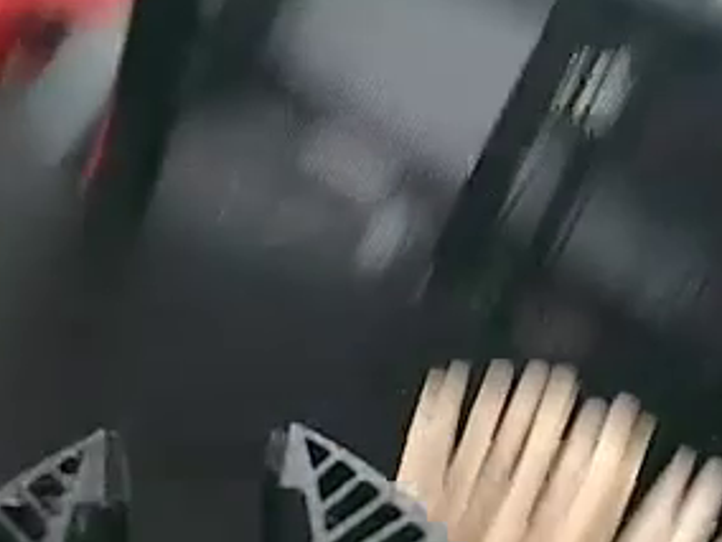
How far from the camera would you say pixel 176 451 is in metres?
0.419

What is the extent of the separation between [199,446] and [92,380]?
48 millimetres

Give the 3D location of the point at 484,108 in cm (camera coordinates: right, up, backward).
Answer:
(5.5, 7.4, -53.3)

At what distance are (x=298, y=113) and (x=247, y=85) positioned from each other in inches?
1.11

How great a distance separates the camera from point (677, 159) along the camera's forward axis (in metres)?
0.533

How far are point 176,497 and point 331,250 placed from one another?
18.1cm

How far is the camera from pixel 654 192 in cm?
55.3

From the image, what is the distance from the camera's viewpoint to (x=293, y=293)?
515 millimetres

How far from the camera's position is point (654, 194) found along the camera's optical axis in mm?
554

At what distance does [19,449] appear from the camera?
0.390 m

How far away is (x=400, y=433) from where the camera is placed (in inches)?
18.76

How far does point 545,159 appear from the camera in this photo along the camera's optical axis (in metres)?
0.549

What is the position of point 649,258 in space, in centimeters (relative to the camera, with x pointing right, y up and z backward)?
(13.9, 0.6, -58.8)

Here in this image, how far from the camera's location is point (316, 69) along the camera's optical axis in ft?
1.765

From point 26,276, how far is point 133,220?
0.226ft

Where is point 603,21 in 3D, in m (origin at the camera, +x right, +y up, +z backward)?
(0.097, 0.101, -0.484)
